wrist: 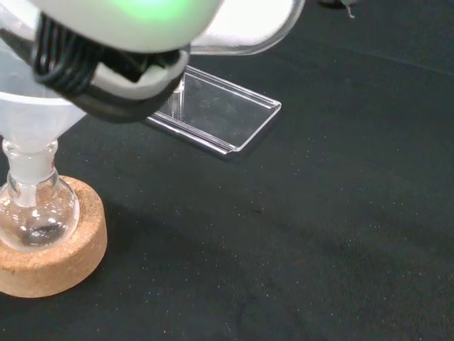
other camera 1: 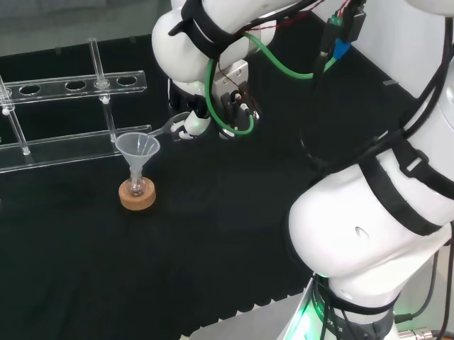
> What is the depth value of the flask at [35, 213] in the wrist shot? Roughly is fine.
It's 24 centimeters away.
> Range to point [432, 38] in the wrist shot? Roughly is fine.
It's about 61 centimeters away.
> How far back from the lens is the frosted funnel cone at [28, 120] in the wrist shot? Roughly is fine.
That's 18 centimeters.
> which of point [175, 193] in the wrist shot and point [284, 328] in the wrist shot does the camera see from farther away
It's point [175, 193] in the wrist shot.
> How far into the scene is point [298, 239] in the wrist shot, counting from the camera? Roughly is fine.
I'd say 31 centimeters.
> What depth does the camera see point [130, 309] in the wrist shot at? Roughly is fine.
Around 26 centimeters.
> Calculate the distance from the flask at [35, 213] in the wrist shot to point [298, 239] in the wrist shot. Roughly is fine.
Looks like 17 centimeters.
